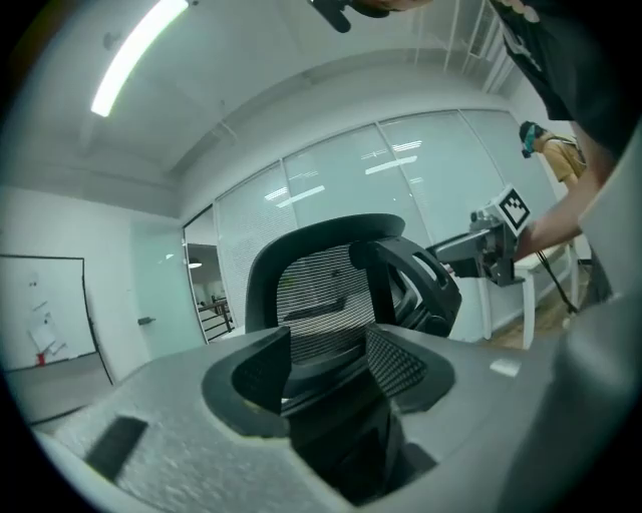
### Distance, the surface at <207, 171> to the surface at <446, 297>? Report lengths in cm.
Best guess: 289cm.

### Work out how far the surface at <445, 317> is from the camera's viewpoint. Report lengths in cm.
Roughly 11cm from the viewpoint.

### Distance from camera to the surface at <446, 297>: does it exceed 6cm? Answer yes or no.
Yes

